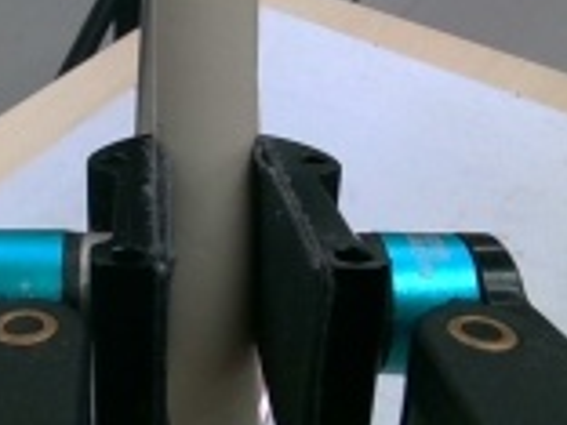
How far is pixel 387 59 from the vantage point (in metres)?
0.720

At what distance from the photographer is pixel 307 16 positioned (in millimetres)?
786

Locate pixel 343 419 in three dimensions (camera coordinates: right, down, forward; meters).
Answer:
(0.006, 0.021, 0.083)

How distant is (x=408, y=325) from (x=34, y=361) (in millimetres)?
38

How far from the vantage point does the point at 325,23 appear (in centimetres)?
77.8

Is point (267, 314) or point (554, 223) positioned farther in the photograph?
point (554, 223)

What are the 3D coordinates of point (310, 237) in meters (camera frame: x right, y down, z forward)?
(0.002, 0.003, 0.085)

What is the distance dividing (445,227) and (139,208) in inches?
19.33

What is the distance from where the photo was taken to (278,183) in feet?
0.313

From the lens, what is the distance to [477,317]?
0.078 meters

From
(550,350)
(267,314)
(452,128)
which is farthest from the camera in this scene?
(452,128)

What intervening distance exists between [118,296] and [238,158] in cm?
3.3

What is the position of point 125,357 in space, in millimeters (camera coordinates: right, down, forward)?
(-16, 14, 77)

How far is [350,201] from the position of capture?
0.564 m

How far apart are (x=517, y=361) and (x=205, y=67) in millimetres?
50

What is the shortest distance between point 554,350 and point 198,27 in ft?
0.176

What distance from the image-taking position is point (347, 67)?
0.703 m

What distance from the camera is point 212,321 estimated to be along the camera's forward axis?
4.06 inches

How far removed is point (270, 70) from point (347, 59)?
0.074 meters

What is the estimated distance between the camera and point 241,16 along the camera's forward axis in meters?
0.100

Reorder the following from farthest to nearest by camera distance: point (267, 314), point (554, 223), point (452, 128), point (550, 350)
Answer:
point (452, 128)
point (554, 223)
point (267, 314)
point (550, 350)
